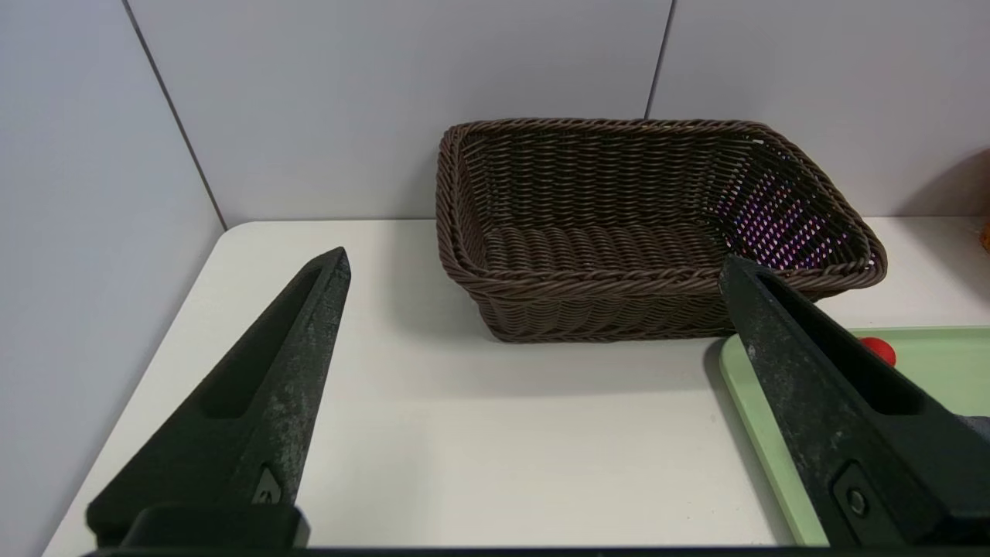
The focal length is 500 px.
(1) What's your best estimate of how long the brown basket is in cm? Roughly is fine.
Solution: about 29 centimeters
